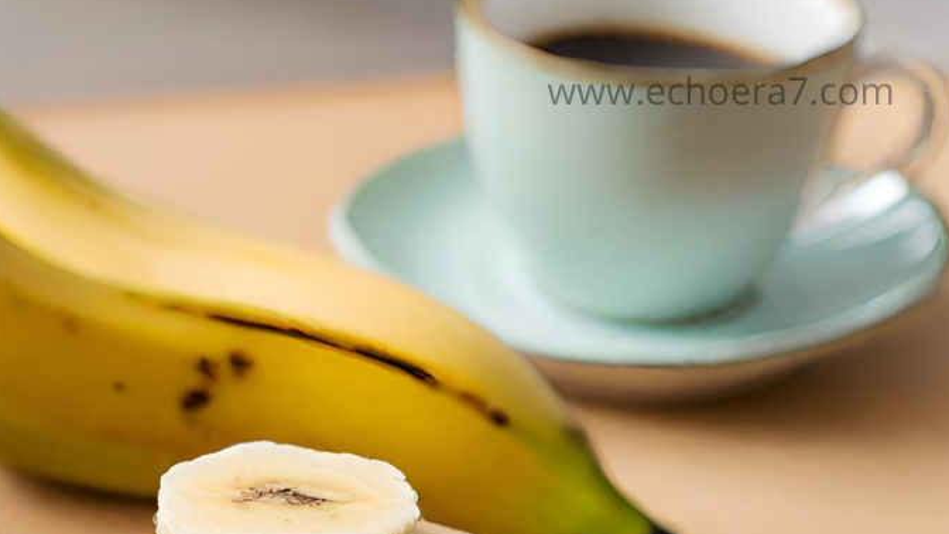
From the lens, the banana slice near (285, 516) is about 47.3cm away.
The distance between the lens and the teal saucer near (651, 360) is 61.7cm.
